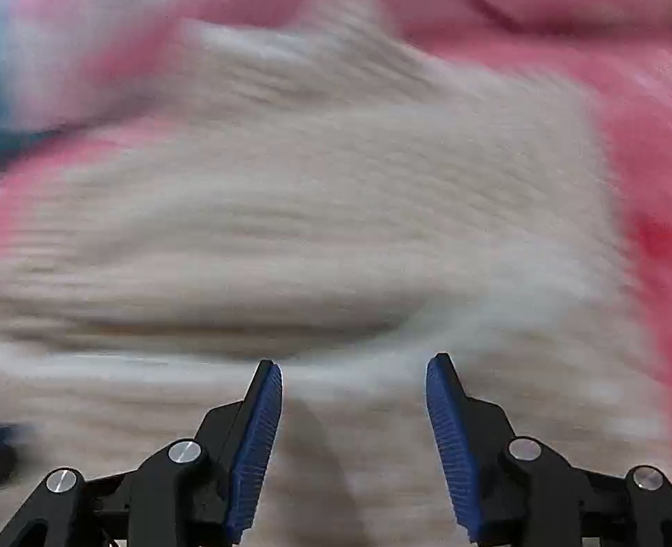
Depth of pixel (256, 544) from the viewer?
Approximately 4.6 inches
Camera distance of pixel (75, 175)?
Approximately 11.5 inches
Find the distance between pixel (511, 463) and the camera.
Approximately 2.9 inches
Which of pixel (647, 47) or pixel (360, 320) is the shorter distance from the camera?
Pixel (360, 320)
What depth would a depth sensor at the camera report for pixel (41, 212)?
Approximately 10.8 inches
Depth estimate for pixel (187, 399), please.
Approximately 5.7 inches
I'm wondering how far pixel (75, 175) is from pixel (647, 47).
Approximately 21.7 inches
